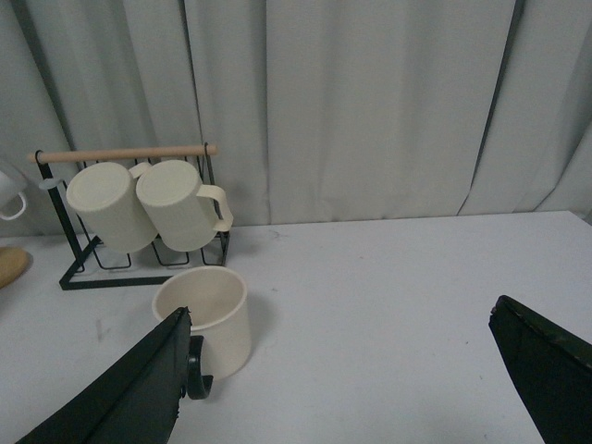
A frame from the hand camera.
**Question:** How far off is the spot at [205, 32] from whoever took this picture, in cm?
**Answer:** The spot at [205, 32] has a depth from the camera of 45 centimetres.

